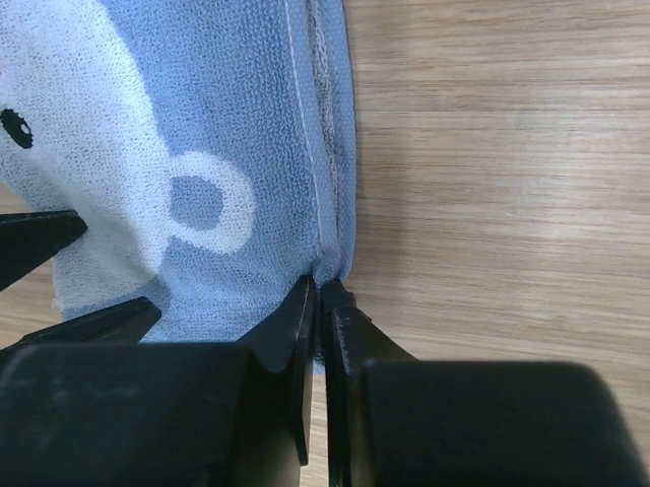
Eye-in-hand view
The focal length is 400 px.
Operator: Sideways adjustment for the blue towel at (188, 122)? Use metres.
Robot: left 0.043 metres
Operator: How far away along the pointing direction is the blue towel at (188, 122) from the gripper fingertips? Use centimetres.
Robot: 3.2 centimetres
